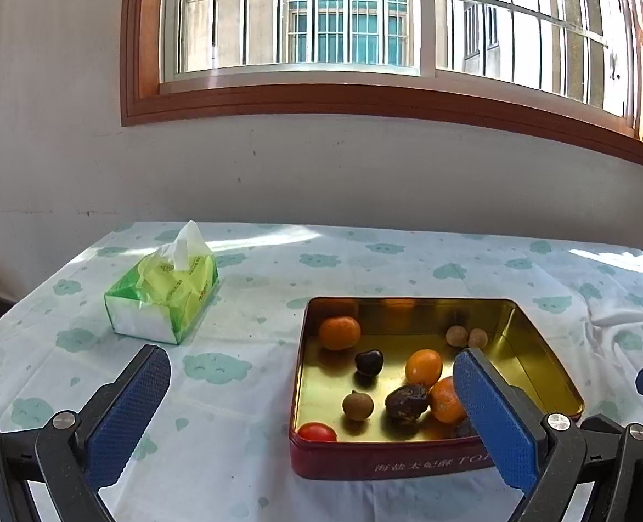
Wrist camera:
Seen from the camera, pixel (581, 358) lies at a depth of 30cm.
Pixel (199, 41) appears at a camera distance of 80cm.
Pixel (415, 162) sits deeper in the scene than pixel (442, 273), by 20cm.
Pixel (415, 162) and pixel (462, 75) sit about 27cm from each other.
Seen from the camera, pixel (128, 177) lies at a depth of 78cm.
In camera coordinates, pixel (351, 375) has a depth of 31cm.
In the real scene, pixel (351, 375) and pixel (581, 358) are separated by 28cm, point to point.
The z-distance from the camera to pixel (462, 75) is 69cm.
